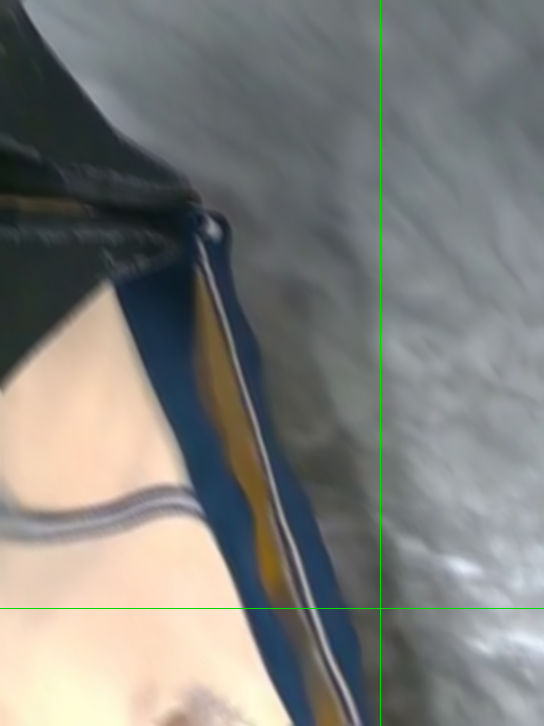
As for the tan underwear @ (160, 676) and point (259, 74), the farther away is the tan underwear @ (160, 676).
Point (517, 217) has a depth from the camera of 6.2 inches.
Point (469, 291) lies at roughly 6.6 inches from the camera.
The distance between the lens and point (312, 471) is 7.7 inches.
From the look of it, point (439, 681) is 8.3 inches from the camera.
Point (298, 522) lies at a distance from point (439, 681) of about 2.0 inches.
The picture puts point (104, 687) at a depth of 9.1 inches.
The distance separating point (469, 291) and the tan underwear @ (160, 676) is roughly 4.7 inches.
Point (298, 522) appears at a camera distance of 7.8 inches.
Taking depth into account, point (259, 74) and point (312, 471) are 3.3 inches apart.
